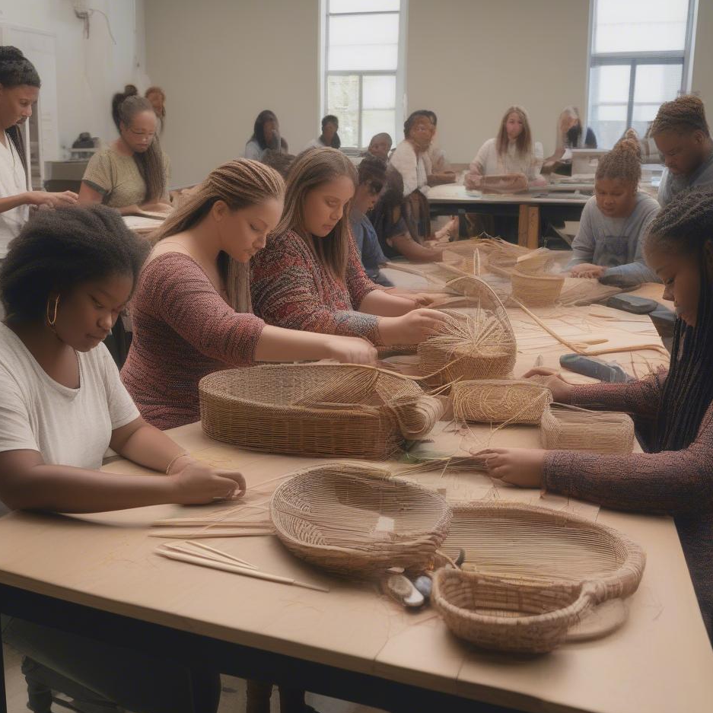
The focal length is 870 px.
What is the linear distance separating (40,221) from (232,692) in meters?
1.39

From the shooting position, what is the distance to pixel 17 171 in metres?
3.40

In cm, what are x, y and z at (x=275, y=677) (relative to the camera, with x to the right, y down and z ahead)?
(-10, 40, 108)

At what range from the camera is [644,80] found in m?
10.3

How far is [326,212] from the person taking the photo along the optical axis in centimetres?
248

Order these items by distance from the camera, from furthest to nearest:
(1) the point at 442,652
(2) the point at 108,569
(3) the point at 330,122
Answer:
1. (3) the point at 330,122
2. (2) the point at 108,569
3. (1) the point at 442,652

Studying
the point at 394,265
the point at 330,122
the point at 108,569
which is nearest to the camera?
the point at 108,569

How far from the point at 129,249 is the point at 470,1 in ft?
31.7

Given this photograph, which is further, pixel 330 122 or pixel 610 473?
pixel 330 122

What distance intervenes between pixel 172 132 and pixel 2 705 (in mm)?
10495

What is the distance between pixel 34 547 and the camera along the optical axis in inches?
50.4

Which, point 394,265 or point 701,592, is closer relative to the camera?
point 701,592

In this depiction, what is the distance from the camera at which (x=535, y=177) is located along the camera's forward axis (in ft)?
23.8

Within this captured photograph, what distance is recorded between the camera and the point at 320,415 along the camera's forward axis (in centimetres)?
165

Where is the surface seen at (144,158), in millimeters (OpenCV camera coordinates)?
(-1085, -1015, 4441)

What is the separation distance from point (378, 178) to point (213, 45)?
796cm

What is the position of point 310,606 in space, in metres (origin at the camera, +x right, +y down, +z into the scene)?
(-0.06, 0.32, 1.13)

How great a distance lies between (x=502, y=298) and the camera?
10.7 feet

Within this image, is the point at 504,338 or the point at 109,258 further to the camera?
the point at 504,338

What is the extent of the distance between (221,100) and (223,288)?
9.29 meters

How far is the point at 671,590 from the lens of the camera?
1190 millimetres

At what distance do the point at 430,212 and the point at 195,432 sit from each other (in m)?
4.83

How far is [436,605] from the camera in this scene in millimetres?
1053
